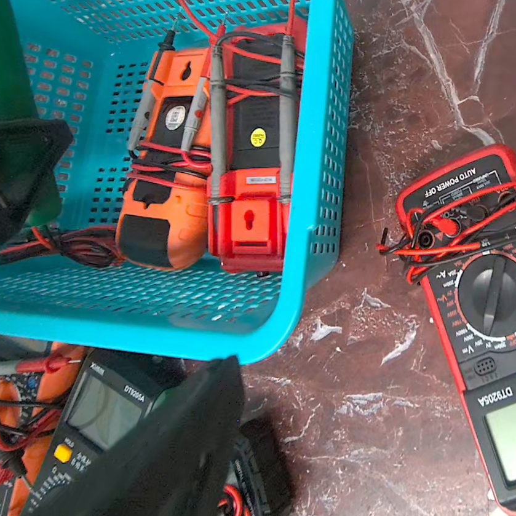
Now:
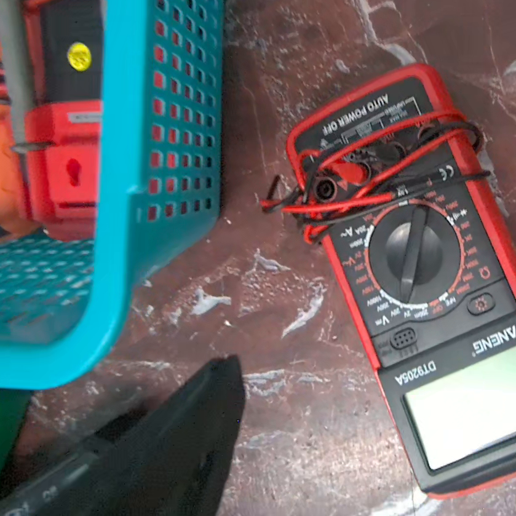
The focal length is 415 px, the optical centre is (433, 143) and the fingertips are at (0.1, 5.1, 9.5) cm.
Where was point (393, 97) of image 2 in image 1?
[479, 170]
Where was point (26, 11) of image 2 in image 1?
[227, 106]
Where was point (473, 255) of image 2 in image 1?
out of view
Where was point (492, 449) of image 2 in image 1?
out of view
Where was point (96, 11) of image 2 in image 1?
[274, 107]
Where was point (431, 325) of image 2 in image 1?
[508, 356]
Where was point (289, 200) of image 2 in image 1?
[399, 246]
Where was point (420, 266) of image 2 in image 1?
[499, 305]
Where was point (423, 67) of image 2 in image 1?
[502, 147]
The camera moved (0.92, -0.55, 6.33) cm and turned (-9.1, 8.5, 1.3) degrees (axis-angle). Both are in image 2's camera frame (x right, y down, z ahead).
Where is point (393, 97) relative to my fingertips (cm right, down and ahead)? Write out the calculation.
Match in image 1: (479, 170)
Lens distortion: small
With the camera's turn undone = (479, 170) rotated by (9.1, -8.5, -1.3) degrees = (417, 104)
Parallax in x = 417 - 393 = 24 px
Pixels from centre = 417 - 433 = -16 px
Depth = (focal length × move right - pixels from centre × move ahead) / parallax = (415 × 0.92 - (-16) × 6.33) / 24 = (381.8 - (-101.28)) / 24 = 483.08 / 24 = 20.1 cm
Right of the camera = (x - centre x) × depth / focal length = (393 - 433) × 20.1 / 415 = -1.9 cm
Down from the camera = (y - centre y) × depth / focal length = (97 - 143) × 20.1 / 415 = -2.2 cm
Offset = (right, down, depth) - fingertips = (-1.9, -2.2, 20.1) - (0.1, 5.1, 9.5) = (-2.0, -7.3, 10.6) cm
If I closed now, would that point be between the fingertips? no
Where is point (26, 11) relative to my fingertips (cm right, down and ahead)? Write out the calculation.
Match in image 1: (227, 106)
Lens distortion: small
With the camera's turn undone = (227, 106) rotated by (9.1, -8.5, -1.3) degrees = (134, 37)
Parallax in x = 134 - 26 = 108 px
Pixels from centre = 134 - 433 = -299 px
Depth = (focal length × move right - pixels from centre × move ahead) / parallax = (415 × 0.92 - (-299) × 6.33) / 108 = (381.8 - (-1892.67)) / 108 = 2274.47 / 108 = 21.1 cm
Right of the camera ≈ -20.7 cm
Down from the camera ≈ -6.3 cm
Offset = (right, down, depth) - fingertips = (-20.7, -6.3, 21.1) - (0.1, 5.1, 9.5) = (-20.8, -11.4, 11.6) cm
If I closed now, would that point be between the fingertips? no
